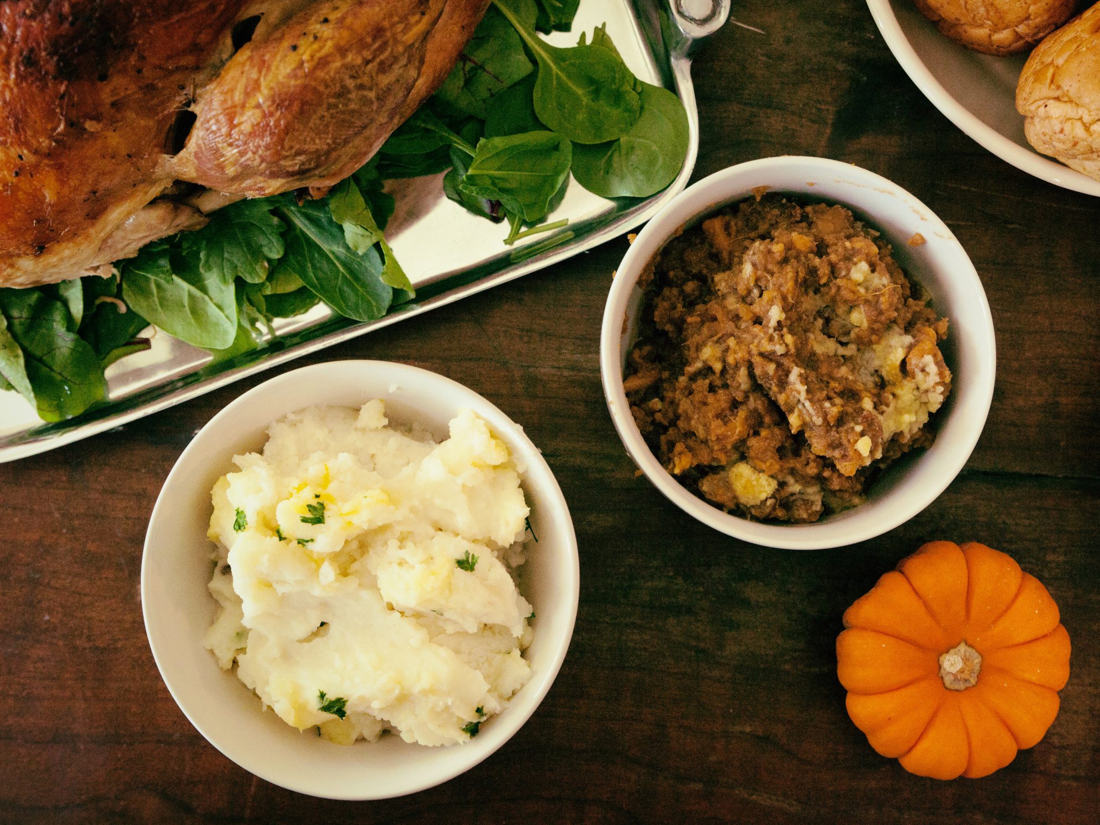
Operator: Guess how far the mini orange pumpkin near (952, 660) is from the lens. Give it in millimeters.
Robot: about 392 mm
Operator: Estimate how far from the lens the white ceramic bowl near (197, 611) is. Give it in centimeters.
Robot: about 37.0 cm
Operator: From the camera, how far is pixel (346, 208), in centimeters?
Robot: about 39.4 cm
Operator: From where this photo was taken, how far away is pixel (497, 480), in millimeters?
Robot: about 354 mm
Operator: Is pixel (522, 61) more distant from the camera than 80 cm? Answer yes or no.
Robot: no
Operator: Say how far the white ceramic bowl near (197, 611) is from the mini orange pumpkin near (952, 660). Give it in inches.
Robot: about 10.5 in
